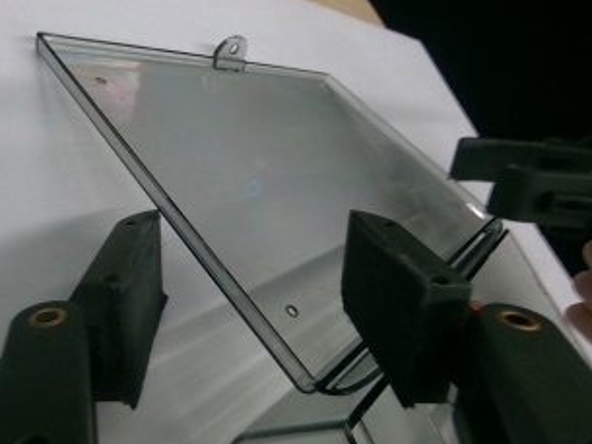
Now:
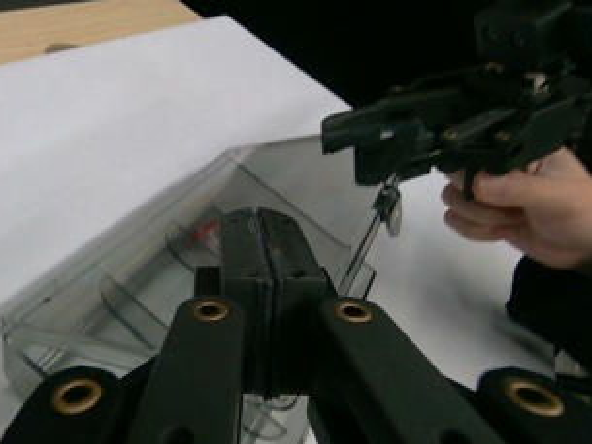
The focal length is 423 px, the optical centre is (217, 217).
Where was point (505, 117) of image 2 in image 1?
out of view
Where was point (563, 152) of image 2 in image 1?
out of view
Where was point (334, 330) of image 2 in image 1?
on the gripper
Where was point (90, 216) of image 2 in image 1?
[316, 223]
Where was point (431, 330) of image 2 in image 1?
out of view
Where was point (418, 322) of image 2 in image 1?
out of view
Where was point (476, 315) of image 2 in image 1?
out of view
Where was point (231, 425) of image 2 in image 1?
on the gripper
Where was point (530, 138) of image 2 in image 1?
out of view
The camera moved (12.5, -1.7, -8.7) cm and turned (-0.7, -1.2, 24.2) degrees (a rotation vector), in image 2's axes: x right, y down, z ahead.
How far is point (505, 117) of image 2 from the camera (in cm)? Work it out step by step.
Match in image 1: out of view, so can't triangulate
Estimated depth ~ 21.1 cm
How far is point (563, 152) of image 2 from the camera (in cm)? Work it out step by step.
Match in image 1: out of view, so can't triangulate
Estimated depth ~ 25.1 cm
